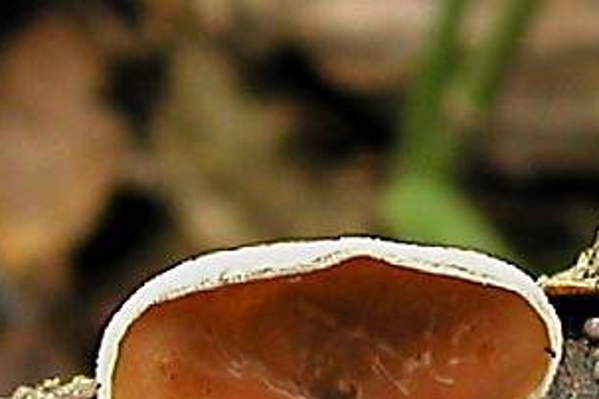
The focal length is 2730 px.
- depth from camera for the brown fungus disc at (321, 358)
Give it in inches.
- ~6.8 in
